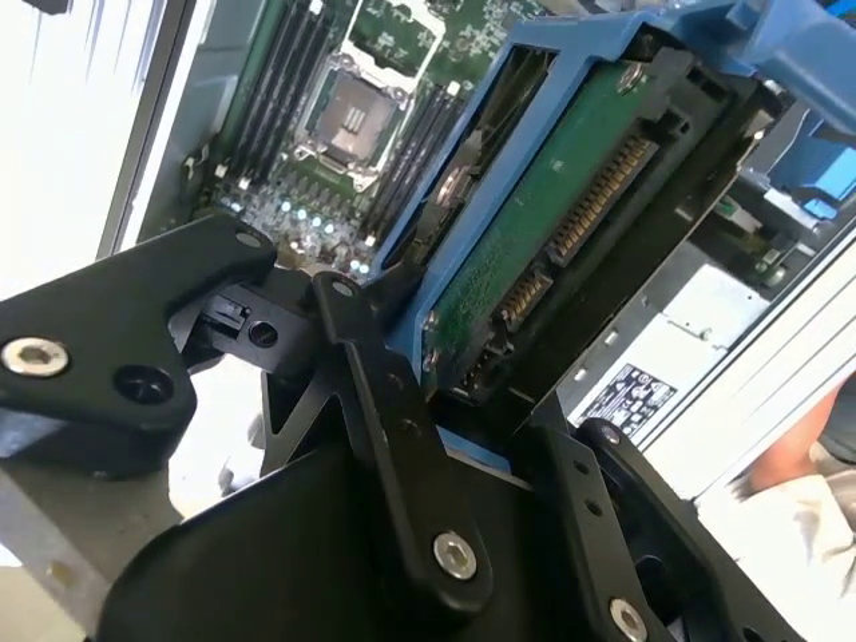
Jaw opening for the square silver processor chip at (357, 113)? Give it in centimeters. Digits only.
5.1
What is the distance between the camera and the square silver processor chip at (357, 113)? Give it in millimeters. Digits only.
438
